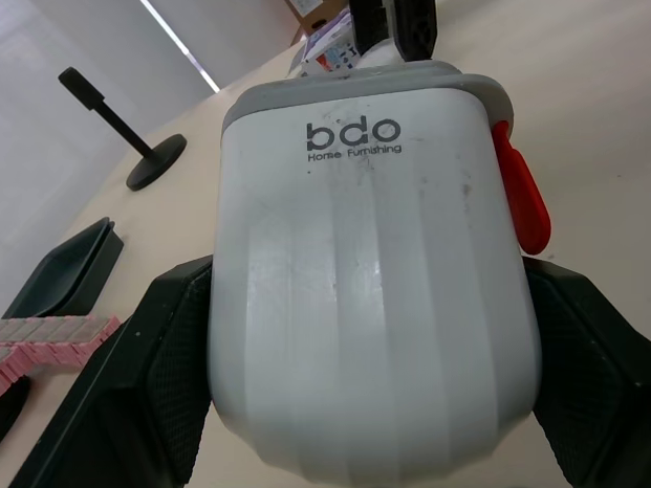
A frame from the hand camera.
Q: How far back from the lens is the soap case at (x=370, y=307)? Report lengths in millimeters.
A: The depth is 67 mm.
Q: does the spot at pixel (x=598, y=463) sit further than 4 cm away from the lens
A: yep
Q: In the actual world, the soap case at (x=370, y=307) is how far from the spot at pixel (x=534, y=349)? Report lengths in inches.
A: Estimated: 1.1 in.
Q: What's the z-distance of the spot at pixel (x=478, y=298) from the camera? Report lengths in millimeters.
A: 67 mm from the camera.
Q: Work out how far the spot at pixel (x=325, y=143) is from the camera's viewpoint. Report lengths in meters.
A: Close to 0.084 m.
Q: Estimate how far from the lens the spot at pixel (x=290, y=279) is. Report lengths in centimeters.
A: The depth is 7.2 cm.
